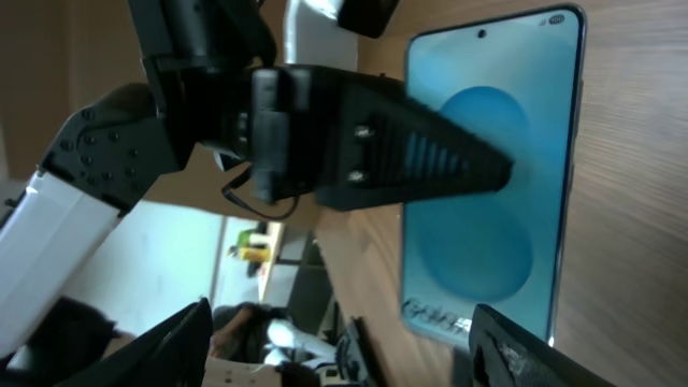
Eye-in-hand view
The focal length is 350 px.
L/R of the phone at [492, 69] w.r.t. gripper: right
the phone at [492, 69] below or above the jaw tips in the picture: above
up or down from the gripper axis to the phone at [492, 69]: up
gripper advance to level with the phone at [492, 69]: 0.074 meters
